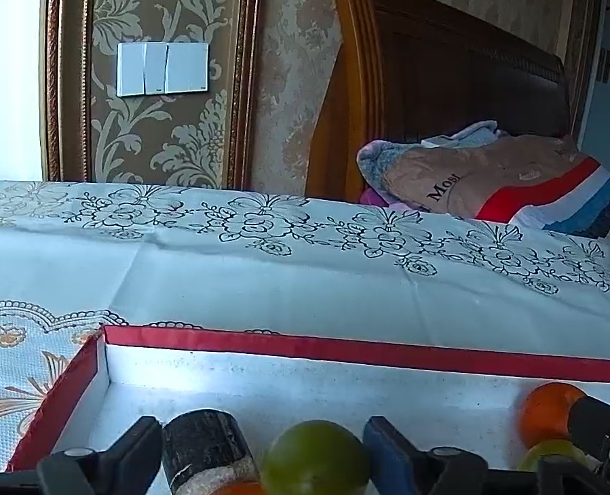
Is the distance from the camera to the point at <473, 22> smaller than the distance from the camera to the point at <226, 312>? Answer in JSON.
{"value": false}
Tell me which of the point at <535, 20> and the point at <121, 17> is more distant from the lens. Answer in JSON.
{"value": "point at <535, 20>"}
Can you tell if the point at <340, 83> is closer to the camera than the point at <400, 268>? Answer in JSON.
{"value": false}
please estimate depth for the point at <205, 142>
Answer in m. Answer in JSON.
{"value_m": 0.933}
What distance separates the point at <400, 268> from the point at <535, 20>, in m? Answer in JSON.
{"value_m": 2.166}
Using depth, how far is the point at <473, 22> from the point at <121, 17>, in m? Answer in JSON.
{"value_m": 1.207}
